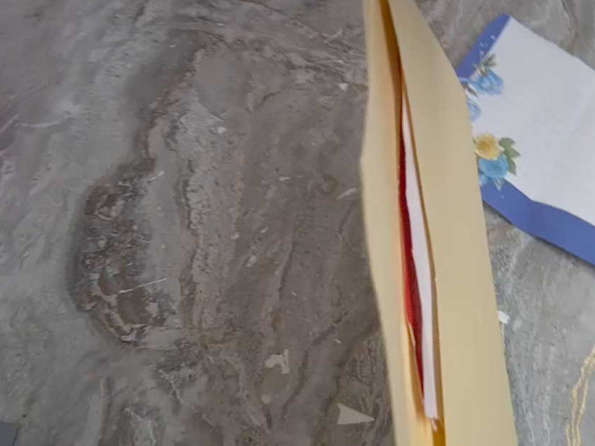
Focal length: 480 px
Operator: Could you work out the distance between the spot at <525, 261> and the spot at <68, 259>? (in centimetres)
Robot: about 26.7 centimetres
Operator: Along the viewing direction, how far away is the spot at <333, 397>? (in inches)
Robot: about 9.7 inches
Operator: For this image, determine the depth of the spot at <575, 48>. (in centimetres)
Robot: about 30.3 centimetres
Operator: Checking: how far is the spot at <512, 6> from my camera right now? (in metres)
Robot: about 0.331 metres
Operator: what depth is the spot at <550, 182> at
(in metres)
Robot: about 0.262 metres
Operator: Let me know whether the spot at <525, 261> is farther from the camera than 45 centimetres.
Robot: no
